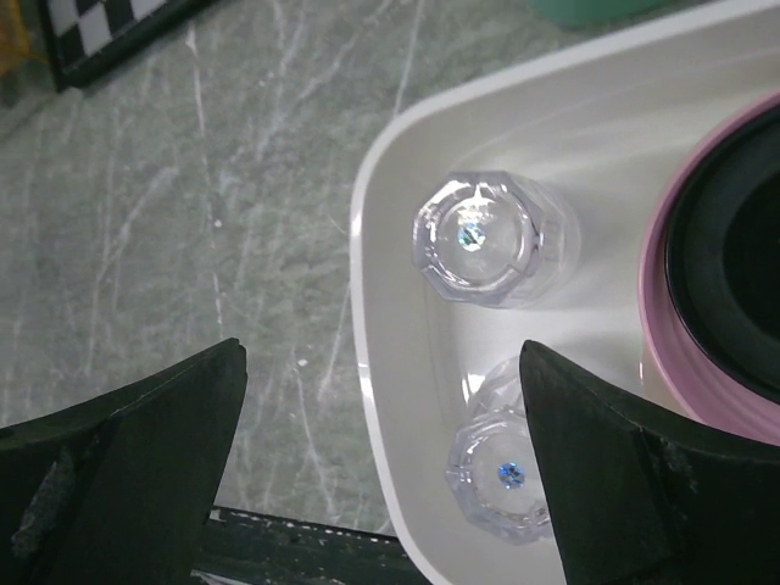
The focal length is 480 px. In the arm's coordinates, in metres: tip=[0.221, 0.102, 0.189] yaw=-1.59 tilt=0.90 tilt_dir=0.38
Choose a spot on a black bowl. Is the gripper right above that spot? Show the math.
Black bowl: at (724, 219)
Spot straight below the gripper: (497, 308)
Gap right in the picture: about 0.108 m
Gap up in the picture: about 0.047 m
Picture right, in the arm's axes = (cos(yaw), sin(yaw)) = (cos(-1.59), sin(-1.59)) = (-0.019, -1.000)
Picture up, in the arm's axes = (-sin(yaw), cos(yaw)) = (1.000, -0.019)
Move = gap right * picture right + gap up * picture up = 0.108 * (-0.019, -1.000) + 0.047 * (1.000, -0.019) = (0.045, -0.109) m
Goal = tip + move = (0.221, 0.102) + (0.045, -0.109) = (0.266, -0.007) m
Distance to move = sqrt(0.045^2 + (-0.109)^2) = 0.118 m
Lined up (within 0.02 m)? 0.118 >= 0.02, so no
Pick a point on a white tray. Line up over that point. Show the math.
White tray: at (597, 121)
Spot straight below the gripper: (497, 308)
Gap right in the picture: about 0.048 m
Gap up in the picture: about 0.105 m
Picture right, in the arm's axes = (cos(yaw), sin(yaw)) = (cos(-1.59), sin(-1.59)) = (-0.019, -1.000)
Picture up, in the arm's axes = (-sin(yaw), cos(yaw)) = (1.000, -0.019)
Move = gap right * picture right + gap up * picture up = 0.048 * (-0.019, -1.000) + 0.105 * (1.000, -0.019) = (0.104, -0.050) m
Goal = tip + move = (0.221, 0.102) + (0.104, -0.050) = (0.325, 0.052) m
Distance to move = sqrt(0.104^2 + (-0.050)^2) = 0.115 m
Lined up before moving (within 0.02 m)? 0.115 >= 0.02, so no
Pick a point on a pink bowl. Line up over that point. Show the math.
Pink bowl: at (708, 395)
Spot straight below the gripper: (497, 308)
Gap right in the picture: about 0.105 m
Gap up in the picture: about -0.041 m
Picture right, in the arm's axes = (cos(yaw), sin(yaw)) = (cos(-1.59), sin(-1.59)) = (-0.019, -1.000)
Picture up, in the arm's axes = (-sin(yaw), cos(yaw)) = (1.000, -0.019)
Move = gap right * picture right + gap up * picture up = 0.105 * (-0.019, -1.000) + (-0.041) * (1.000, -0.019) = (-0.043, -0.104) m
Goal = tip + move = (0.221, 0.102) + (-0.043, -0.104) = (0.178, -0.002) m
Distance to move = sqrt((-0.043)^2 + (-0.104)^2) = 0.113 m
Lined up before moving (within 0.02 m)? 0.113 >= 0.02, so no
